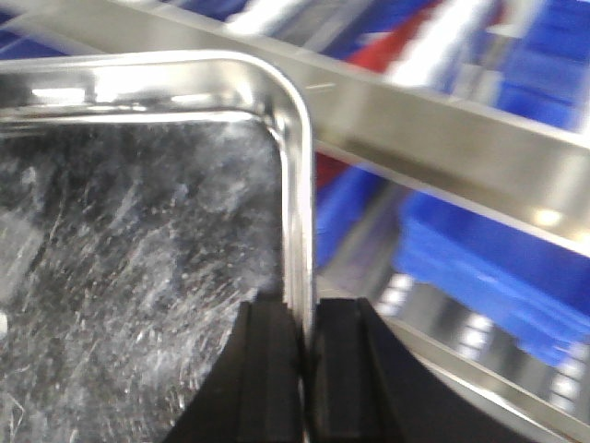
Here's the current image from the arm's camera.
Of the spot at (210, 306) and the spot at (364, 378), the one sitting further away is the spot at (210, 306).
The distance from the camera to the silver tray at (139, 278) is 172 mm.
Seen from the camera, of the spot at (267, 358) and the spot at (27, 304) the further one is the spot at (27, 304).
